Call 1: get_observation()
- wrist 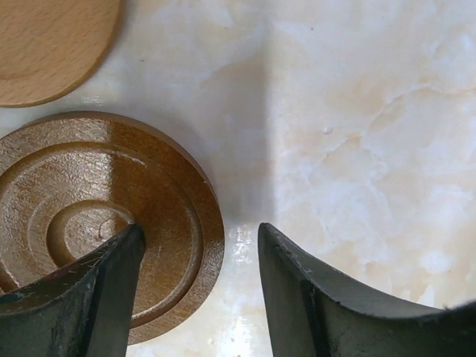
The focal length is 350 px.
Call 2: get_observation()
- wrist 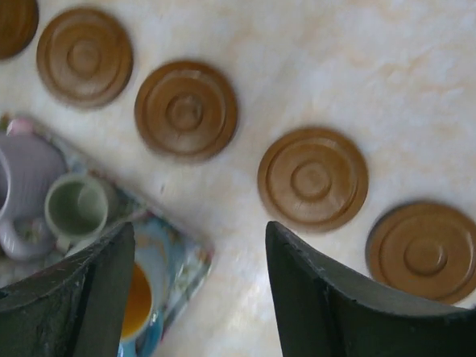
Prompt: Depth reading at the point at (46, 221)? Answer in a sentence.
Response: Seen from the camera, the point at (46, 221) lies at a depth of 359 mm.

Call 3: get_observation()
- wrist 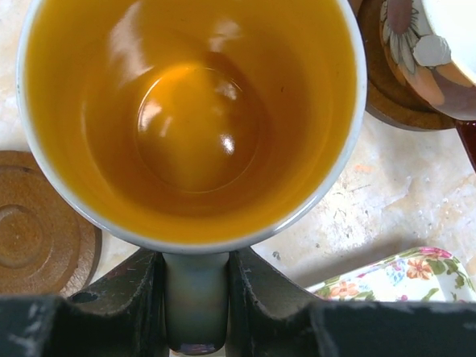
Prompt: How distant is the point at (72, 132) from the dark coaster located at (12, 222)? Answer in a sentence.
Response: The distance separating the dark coaster located at (12, 222) and the point at (72, 132) is roughly 143 mm.

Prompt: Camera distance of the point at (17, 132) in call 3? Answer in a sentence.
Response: Relative to the camera, the point at (17, 132) in call 3 sits at a depth of 212 mm.

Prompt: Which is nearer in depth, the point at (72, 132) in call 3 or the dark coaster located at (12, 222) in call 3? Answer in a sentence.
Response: Comparing how far the point at (72, 132) in call 3 and the dark coaster located at (12, 222) in call 3 are from the camera, the nearer is the point at (72, 132) in call 3.

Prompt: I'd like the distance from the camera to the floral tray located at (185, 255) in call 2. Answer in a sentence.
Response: Relative to the camera, the floral tray located at (185, 255) in call 2 sits at a depth of 378 mm.

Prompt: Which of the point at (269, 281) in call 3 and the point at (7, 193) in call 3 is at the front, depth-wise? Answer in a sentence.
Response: Between the point at (269, 281) in call 3 and the point at (7, 193) in call 3, the one more in the foreground is the point at (269, 281) in call 3.

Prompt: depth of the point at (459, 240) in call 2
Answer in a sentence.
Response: Along the camera's viewing axis, the point at (459, 240) in call 2 is 353 mm out.

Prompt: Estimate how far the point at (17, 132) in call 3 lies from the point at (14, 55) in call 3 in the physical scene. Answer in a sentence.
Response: The point at (14, 55) in call 3 and the point at (17, 132) in call 3 sit about 49 mm from each other.

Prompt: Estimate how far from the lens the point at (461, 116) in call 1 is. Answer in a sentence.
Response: The camera is separated from the point at (461, 116) in call 1 by 156 mm.

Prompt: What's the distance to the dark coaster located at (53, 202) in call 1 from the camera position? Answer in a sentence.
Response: The dark coaster located at (53, 202) in call 1 appears at a camera distance of 134 mm.

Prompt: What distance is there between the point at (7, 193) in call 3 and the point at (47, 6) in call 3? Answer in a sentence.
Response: The distance of the point at (7, 193) in call 3 from the point at (47, 6) in call 3 is about 159 mm.

